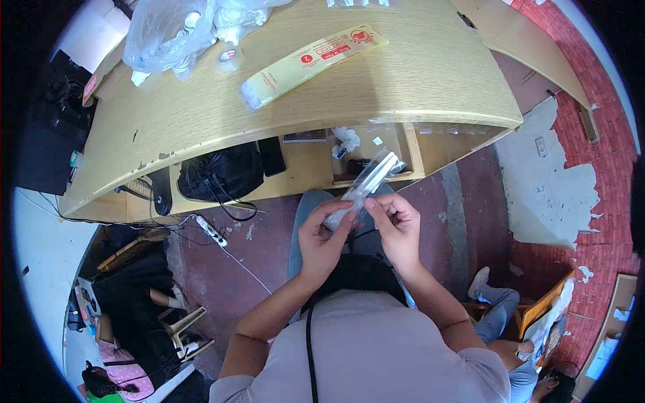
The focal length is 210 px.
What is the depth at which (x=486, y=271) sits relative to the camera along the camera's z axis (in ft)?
3.541

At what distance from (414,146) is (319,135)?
353 millimetres

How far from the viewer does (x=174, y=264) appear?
3.892ft

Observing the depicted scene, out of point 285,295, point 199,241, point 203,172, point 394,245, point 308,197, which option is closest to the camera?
point 394,245

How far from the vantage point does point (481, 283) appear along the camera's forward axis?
1.063 metres

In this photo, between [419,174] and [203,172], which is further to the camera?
[419,174]

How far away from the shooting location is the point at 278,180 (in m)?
0.682

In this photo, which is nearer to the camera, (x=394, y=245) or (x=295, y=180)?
(x=394, y=245)

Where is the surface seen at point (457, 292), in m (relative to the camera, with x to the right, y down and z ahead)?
(0.876, 0.599, 1.153)

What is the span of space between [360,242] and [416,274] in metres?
0.310

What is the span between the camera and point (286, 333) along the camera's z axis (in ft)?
0.807

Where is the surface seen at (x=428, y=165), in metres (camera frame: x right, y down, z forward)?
(0.338, -0.142, 0.656)

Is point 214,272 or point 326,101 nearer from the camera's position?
point 326,101

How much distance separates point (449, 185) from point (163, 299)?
85.91 inches

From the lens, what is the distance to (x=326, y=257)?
0.943 ft

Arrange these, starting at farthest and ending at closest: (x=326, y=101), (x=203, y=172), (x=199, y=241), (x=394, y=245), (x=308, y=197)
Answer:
(x=199, y=241) → (x=308, y=197) → (x=203, y=172) → (x=394, y=245) → (x=326, y=101)

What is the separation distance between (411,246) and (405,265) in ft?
0.102

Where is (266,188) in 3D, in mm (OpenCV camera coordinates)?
(-221, -62, 679)

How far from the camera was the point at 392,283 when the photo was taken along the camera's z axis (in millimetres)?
412

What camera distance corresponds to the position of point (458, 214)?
1215 mm

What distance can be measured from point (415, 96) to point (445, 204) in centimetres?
122.1

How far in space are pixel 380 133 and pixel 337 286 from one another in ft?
1.788

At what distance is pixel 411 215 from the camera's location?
0.281 m
